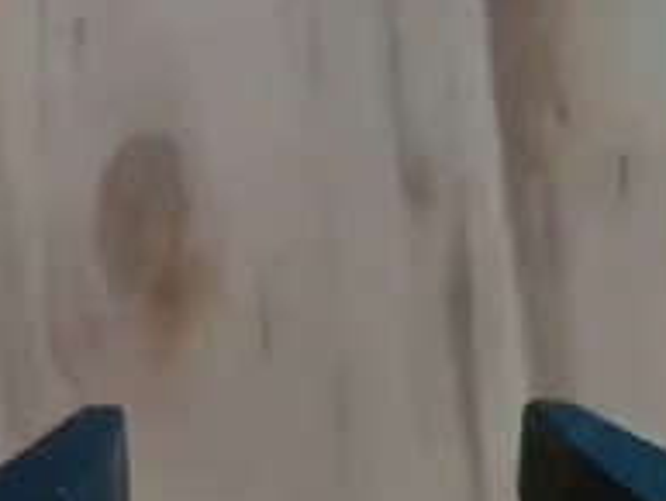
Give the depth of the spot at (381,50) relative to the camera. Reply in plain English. That's 8.1 inches.
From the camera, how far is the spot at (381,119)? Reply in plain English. Roughly 8.1 inches from the viewpoint.
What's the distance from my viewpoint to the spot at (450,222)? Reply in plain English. Roughly 8.1 inches.
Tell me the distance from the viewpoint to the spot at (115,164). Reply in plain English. Its depth is about 7.9 inches.
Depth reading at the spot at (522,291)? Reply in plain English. The depth is 8.1 inches.
